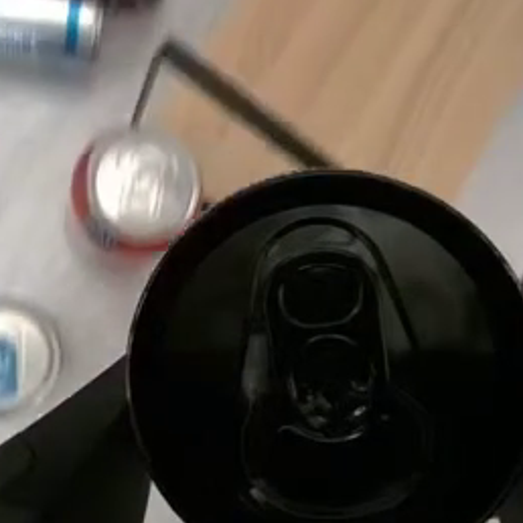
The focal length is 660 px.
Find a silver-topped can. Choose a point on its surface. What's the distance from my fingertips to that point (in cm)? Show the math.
Where the fingertips would meet: pixel (299, 380), depth ≈ 11.0 cm
Silver-topped can: pixel (136, 181), depth ≈ 31.7 cm
Forward = object depth − fingertip depth = 31.7 − 11.0 = 20.7 cm
Right of the fingertips ≈ -5.9 cm
Down from the fingertips ≈ -6.0 cm
Total distance = √(forward² + right² + down²) = √(20.7² + (-5.9)² + (-6.0)²) = 22.3 cm
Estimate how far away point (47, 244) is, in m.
0.424
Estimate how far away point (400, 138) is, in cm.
44.7
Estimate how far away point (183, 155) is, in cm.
32.6
